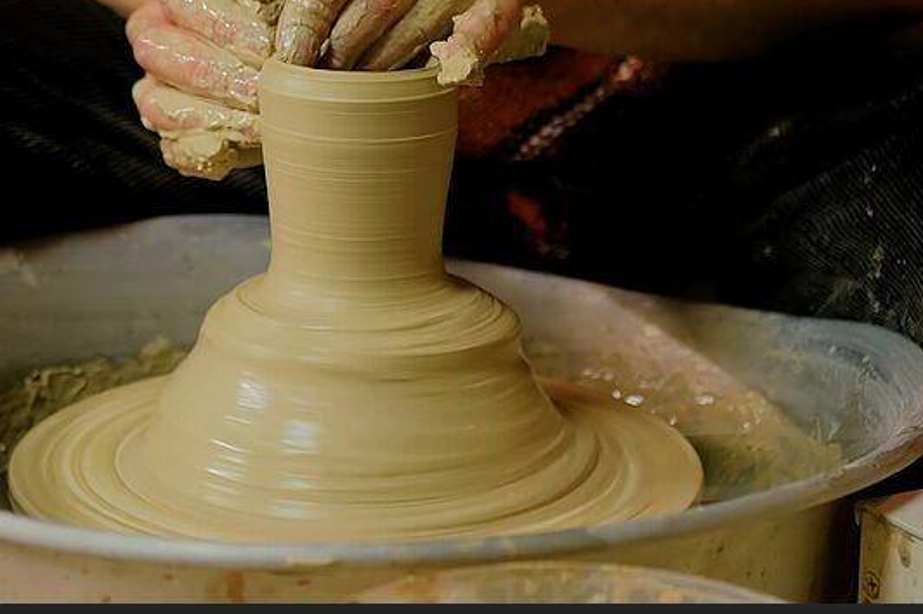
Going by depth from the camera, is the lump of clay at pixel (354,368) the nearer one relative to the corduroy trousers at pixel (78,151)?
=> Yep.
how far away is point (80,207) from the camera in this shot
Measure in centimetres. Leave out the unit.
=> 134.7
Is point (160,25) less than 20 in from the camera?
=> Nope.
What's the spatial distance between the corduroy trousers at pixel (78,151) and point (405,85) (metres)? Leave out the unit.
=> 0.341
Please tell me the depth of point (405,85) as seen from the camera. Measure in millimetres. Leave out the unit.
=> 1036
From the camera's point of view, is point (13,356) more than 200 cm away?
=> Nope.
